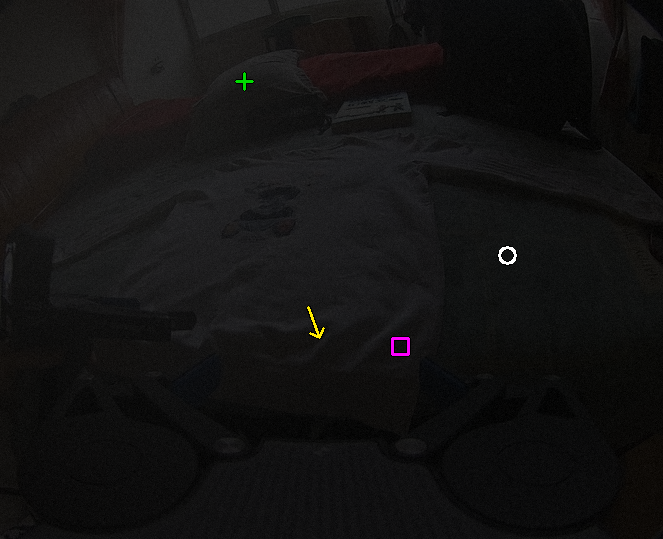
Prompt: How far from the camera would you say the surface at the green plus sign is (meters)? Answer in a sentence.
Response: Relative to the camera, the surface at the green plus sign sits at a depth of 0.768 m.

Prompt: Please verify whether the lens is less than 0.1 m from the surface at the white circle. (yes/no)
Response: no

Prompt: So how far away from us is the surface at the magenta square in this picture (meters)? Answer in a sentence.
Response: From the lens, the surface at the magenta square is about 0.231 m away.

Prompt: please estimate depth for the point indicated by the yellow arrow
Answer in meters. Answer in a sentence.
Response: Looking through the camera, the point indicated by the yellow arrow is about 0.247 m away.

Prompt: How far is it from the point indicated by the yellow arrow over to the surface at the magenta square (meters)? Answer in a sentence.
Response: The distance of the point indicated by the yellow arrow from the surface at the magenta square is about 0.065 m.

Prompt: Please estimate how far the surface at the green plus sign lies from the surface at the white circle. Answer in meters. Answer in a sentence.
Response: Taking depth into account, the surface at the green plus sign and the surface at the white circle are 0.878 m apart.

